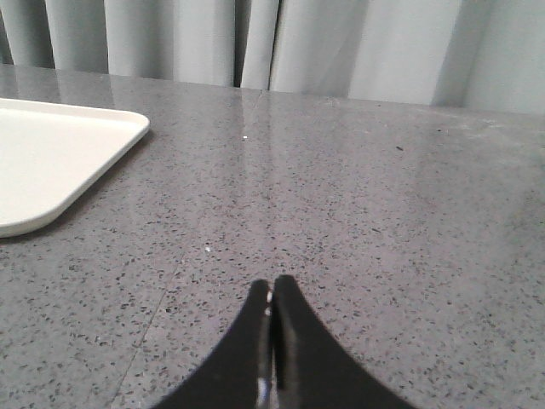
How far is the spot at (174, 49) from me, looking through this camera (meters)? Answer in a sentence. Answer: The camera is separated from the spot at (174, 49) by 0.620 meters.
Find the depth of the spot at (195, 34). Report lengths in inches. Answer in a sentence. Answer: Relative to the camera, the spot at (195, 34) sits at a depth of 23.4 inches.
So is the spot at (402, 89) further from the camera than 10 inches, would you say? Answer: yes
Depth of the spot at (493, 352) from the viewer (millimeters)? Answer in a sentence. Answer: The spot at (493, 352) lies at roughly 203 millimeters from the camera.
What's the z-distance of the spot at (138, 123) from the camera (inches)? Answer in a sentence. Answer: Measured from the camera, the spot at (138, 123) is 16.6 inches away.
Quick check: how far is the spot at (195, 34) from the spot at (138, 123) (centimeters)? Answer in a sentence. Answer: In the real scene, the spot at (195, 34) and the spot at (138, 123) are separated by 23.3 centimeters, point to point.
